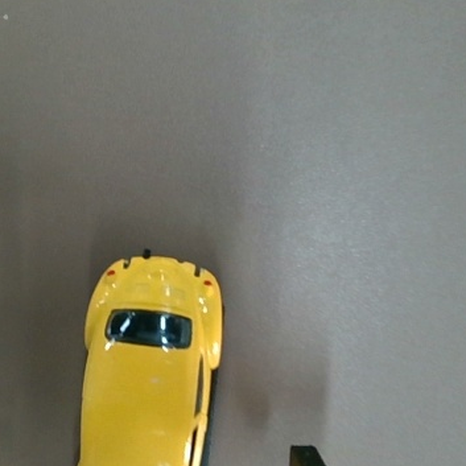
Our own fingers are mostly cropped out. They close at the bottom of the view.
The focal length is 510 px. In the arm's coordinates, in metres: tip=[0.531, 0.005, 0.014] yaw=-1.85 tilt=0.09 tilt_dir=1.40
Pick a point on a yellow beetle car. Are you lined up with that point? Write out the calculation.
Yellow beetle car: pixel (155, 318)
Going straight down, the gripper lands at: (139, 455)
Gap right in the picture ≈ 0.007 m
Gap up in the picture ≈ 0.045 m
Picture right, in the arm's axes = (cos(yaw), sin(yaw)) = (cos(-1.85), sin(-1.85)) = (-0.276, -0.961)
Picture up, in the arm's axes = (-sin(yaw), cos(yaw)) = (0.961, -0.276)
Move = gap right × picture right + gap up × picture up = 0.007 × (-0.276, -0.961) + 0.045 × (0.961, -0.276) = (0.041, -0.019) m
Goal = tip + move = (0.531, 0.005) + (0.041, -0.019) = (0.572, -0.014) m
Distance to move = √(0.041² + (-0.019)²) = 0.045 m
Lined up (within 0.02 m)? 0.045 ≥ 0.02, so no
